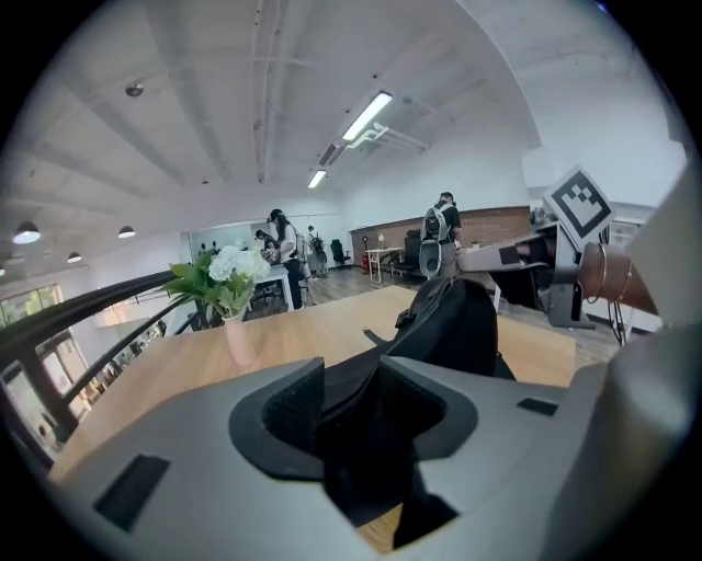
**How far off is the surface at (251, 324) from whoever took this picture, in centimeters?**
It's roughly 56.3 centimeters from the lens.

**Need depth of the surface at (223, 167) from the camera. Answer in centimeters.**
The camera is 320.6 centimeters from the surface at (223, 167).

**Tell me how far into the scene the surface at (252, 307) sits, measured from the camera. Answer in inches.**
Maybe 112.9 inches.

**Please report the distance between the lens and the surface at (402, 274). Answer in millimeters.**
Approximately 3764 millimeters.

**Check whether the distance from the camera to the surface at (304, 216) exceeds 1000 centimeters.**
No.

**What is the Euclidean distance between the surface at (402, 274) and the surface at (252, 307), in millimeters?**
~3252 millimeters

